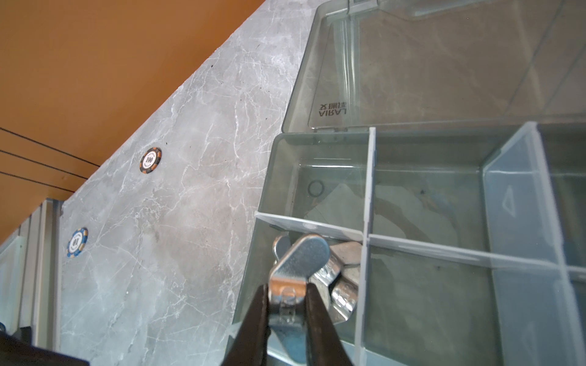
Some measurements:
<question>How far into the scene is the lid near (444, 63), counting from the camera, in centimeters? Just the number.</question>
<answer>19</answer>
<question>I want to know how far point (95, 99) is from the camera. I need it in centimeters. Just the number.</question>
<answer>35</answer>
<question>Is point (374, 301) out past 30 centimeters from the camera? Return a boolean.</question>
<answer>False</answer>
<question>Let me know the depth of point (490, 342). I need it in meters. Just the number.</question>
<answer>0.12</answer>
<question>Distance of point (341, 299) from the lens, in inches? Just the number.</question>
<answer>5</answer>
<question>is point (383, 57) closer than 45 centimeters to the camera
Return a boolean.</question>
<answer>True</answer>
